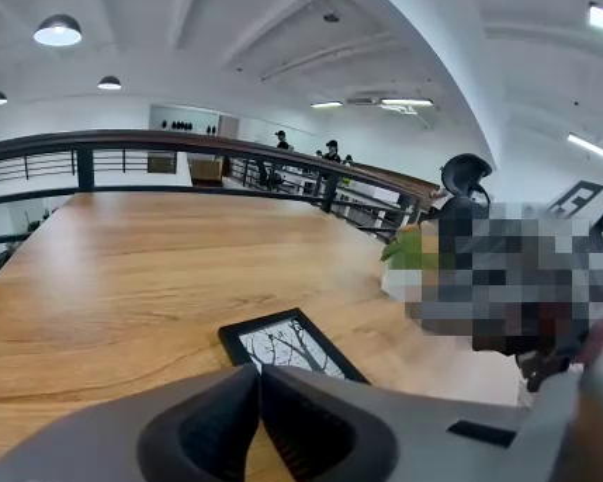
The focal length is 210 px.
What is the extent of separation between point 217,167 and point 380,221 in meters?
4.705

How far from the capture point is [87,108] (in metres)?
2.862

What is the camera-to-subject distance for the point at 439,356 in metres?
0.275

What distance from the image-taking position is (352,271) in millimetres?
456

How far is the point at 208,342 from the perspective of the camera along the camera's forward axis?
0.189 meters

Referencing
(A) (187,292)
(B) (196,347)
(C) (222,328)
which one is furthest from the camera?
(A) (187,292)

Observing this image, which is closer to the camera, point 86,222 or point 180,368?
point 180,368

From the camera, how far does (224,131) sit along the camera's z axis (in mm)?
5307

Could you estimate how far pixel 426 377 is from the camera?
0.230m

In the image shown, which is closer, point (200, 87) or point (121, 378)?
point (121, 378)

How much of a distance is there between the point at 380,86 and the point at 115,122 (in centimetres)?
589.5

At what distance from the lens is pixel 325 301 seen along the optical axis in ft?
1.066

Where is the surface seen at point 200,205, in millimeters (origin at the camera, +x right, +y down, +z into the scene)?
(-306, -115, 602)

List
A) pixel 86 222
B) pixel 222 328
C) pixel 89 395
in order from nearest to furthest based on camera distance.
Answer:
pixel 89 395, pixel 222 328, pixel 86 222

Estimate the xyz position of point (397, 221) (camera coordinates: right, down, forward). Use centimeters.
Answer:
(108.2, -23.1, 240.2)

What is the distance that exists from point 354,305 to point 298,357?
0.165 meters

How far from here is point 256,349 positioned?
19.3 centimetres

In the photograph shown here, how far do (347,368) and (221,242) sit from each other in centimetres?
32.8

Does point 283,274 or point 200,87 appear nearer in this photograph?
point 283,274

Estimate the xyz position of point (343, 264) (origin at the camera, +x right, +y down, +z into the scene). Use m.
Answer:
(0.094, 0.052, 0.477)

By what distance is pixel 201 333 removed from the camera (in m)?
0.195

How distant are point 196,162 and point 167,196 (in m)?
5.474

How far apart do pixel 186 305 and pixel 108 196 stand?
592 millimetres
